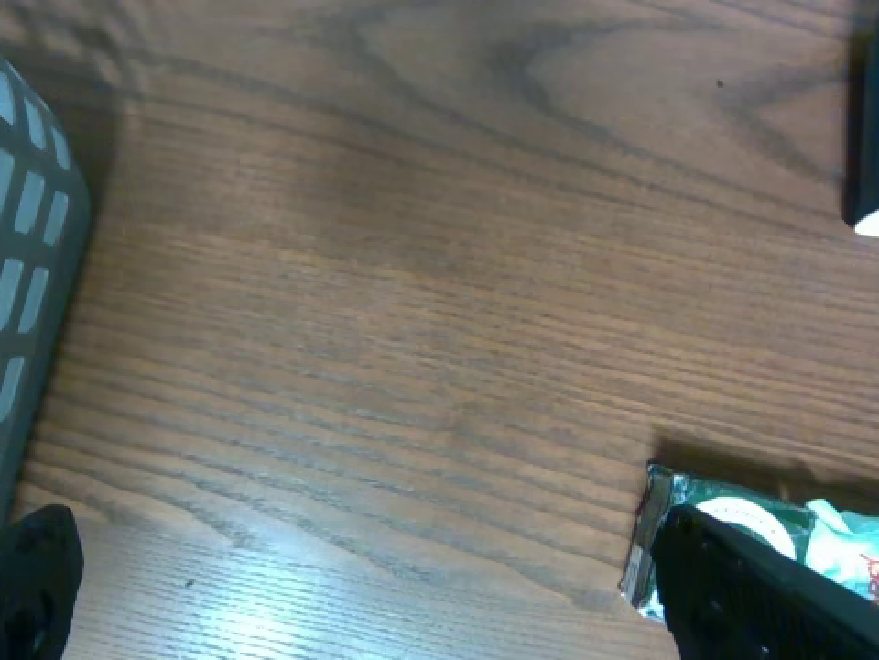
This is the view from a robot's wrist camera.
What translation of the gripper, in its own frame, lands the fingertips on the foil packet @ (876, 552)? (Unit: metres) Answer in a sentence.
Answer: In gripper coordinates, the offset from the fingertips to the foil packet @ (876, 552) is 0.210 m to the right, 0.114 m down and 0.106 m forward.
